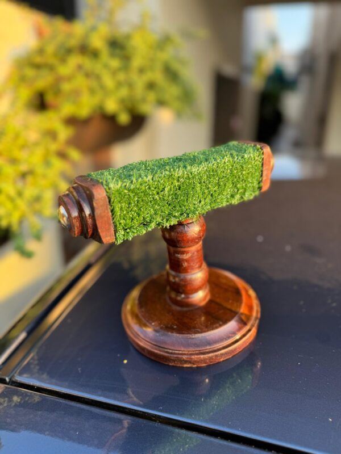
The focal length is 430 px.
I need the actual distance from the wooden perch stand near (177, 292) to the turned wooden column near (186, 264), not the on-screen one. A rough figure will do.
approximately 4 cm
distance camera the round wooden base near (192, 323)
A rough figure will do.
approximately 47 cm
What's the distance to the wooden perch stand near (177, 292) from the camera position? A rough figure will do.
approximately 50 cm
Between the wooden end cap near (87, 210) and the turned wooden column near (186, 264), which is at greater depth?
the turned wooden column
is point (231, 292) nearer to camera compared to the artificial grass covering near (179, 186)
no
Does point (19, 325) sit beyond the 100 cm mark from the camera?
no
